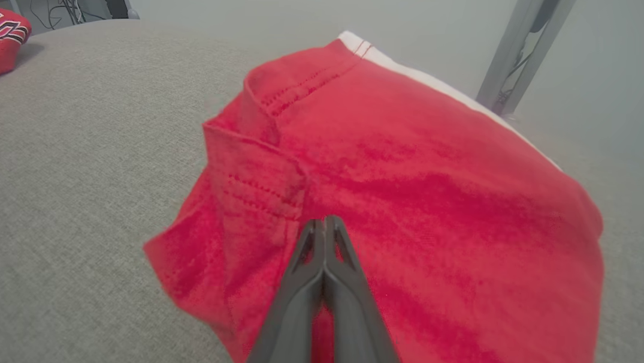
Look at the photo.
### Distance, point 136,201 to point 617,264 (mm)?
256mm

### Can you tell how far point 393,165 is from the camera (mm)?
117mm

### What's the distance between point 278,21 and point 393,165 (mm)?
649mm

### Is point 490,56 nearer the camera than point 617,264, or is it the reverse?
Point 617,264

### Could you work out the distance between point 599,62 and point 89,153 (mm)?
628mm

